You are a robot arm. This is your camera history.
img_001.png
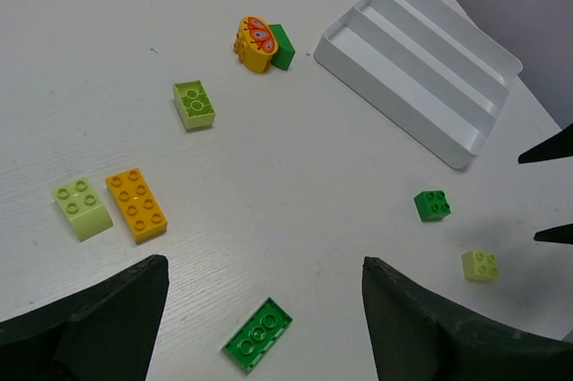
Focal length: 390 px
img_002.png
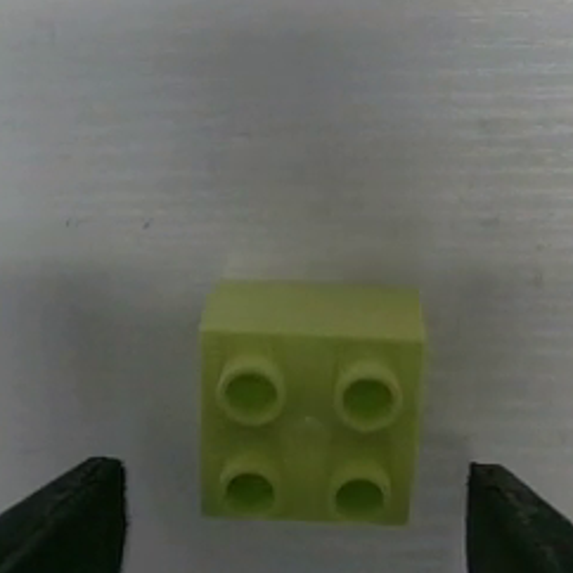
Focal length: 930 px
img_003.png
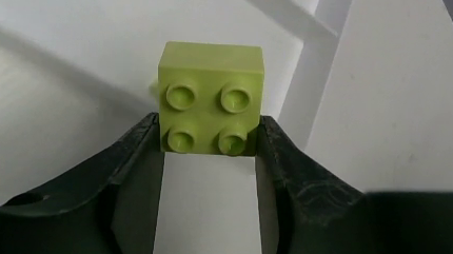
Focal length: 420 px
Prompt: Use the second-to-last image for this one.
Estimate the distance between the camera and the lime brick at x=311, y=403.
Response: 0.130 m

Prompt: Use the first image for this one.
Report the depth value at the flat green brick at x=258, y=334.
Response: 0.355 m

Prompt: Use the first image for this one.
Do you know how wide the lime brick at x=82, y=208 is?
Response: 0.033 m

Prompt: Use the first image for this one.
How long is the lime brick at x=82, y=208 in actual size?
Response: 0.050 m

